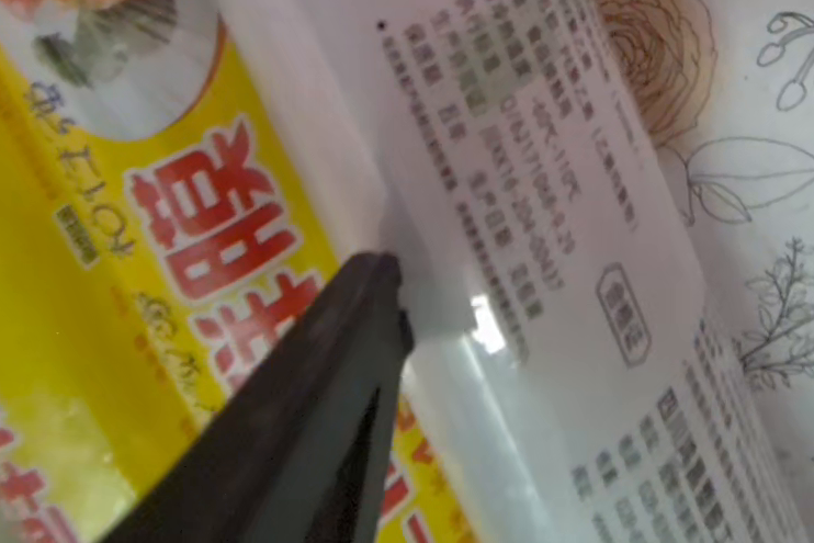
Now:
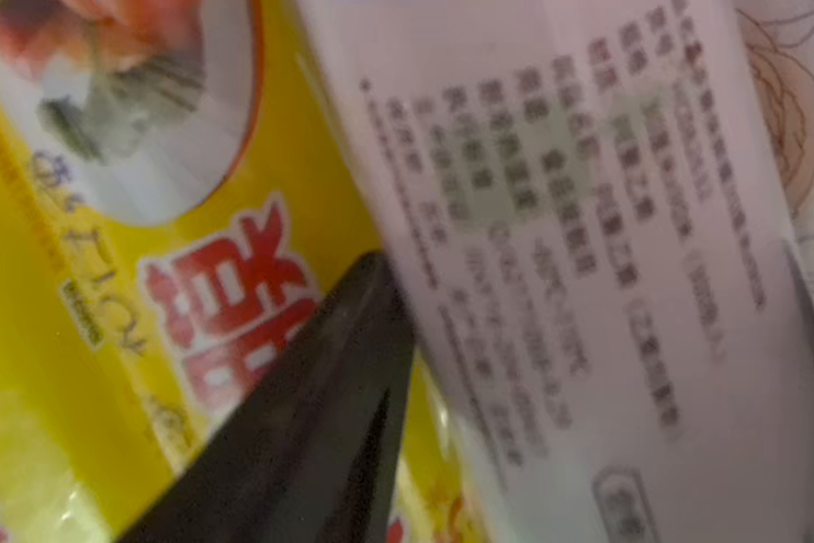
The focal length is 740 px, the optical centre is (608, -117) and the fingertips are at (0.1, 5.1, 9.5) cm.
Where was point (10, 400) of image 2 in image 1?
[13, 314]
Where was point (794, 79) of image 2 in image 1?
[688, 7]
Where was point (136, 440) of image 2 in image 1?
[129, 348]
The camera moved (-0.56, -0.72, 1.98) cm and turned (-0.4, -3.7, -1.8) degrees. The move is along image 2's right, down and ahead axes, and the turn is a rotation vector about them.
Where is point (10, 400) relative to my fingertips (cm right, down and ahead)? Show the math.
Same point in image 1: (13, 314)
Lens distortion: small
Corrected for the turn = (13, 314) rotated by (0.4, 3.7, 1.8) degrees = (78, 270)
Shift in y = 270 - 400 = -130 px
Pixels from centre = 270 - (-117) = 387 px
Depth = (focal length · move down - pixels from centre · move ahead) / shift = (740 · (-0.72) - 387 · 1.98) / (-130) = (-532.8 - 766.26) / (-130) = -1299.06 / (-130) = 10.0 cm
Right of the camera ≈ -8.1 cm
Down from the camera ≈ 6.6 cm
From the fingertips = (right, down, depth) - fingertips = (-8.1, 6.6, 10.0) - (0.1, 5.1, 9.5) = (-8.2, 1.5, 0.5) cm
Between the fingers? no
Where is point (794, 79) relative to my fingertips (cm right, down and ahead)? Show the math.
Same point in image 1: (688, 7)
Lens distortion: small
Corrected for the turn = (688, 7) rotated by (0.4, 3.7, 1.8) degrees = (733, 6)
Shift in y = 6 - 79 = -73 px
Pixels from centre = 6 - (-117) = 123 px
Depth = (focal length · move down - pixels from centre · move ahead) / shift = (740 · (-0.72) - 123 · 1.98) / (-73) = (-532.8 - 243.54) / (-73) = -776.34 / (-73) = 10.6 cm
Right of the camera ≈ 2.7 cm
Down from the camera ≈ 2.6 cm
From the fingertips = (right, down, depth) - fingertips = (2.7, 2.6, 10.6) - (0.1, 5.1, 9.5) = (2.6, -2.5, 1.1) cm
Between the fingers? no
